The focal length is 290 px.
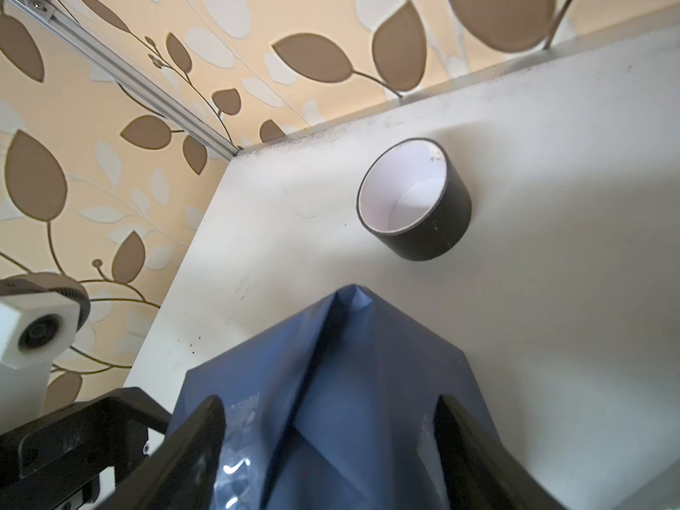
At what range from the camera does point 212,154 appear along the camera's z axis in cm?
73.0

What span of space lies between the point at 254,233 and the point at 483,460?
44.0 cm

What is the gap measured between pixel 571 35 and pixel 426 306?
259 mm

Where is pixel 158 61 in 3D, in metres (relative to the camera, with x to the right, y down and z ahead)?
(-0.342, -0.342, 0.515)

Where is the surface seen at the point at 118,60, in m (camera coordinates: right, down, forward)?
(-0.448, -0.368, 0.550)

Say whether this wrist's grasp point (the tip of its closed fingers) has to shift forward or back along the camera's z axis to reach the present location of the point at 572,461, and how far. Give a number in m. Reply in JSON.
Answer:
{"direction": "forward", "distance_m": 0.057}

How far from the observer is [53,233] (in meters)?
0.535

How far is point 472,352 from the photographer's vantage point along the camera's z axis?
200 millimetres

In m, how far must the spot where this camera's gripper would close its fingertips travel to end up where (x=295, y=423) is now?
0.013

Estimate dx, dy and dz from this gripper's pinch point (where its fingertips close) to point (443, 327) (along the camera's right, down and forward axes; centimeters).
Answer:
(8.2, 0.2, 12.3)

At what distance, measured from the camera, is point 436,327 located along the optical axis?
221mm

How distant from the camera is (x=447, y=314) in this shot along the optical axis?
0.722 ft

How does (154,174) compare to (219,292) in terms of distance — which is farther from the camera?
(154,174)

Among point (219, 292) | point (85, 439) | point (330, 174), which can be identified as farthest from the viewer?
point (219, 292)

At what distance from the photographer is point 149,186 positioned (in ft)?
2.100

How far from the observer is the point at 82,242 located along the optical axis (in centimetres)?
56.8

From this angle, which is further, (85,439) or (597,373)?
(85,439)

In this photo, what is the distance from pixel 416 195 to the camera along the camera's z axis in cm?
27.8

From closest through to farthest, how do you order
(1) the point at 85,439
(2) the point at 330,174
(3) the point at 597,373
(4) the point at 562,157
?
(3) the point at 597,373 → (1) the point at 85,439 → (4) the point at 562,157 → (2) the point at 330,174

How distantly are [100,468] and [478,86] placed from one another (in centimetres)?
43.0

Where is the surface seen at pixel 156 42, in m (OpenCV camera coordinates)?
(-0.316, -0.342, 0.468)

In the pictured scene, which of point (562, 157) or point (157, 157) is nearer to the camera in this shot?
point (562, 157)

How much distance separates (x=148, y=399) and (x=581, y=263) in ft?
0.996

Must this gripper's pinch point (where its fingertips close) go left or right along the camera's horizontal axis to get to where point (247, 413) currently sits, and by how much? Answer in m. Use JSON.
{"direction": "left", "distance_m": 0.031}

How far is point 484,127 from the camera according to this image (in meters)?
0.262

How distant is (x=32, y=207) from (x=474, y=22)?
29.82 inches

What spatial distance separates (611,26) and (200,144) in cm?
75.0
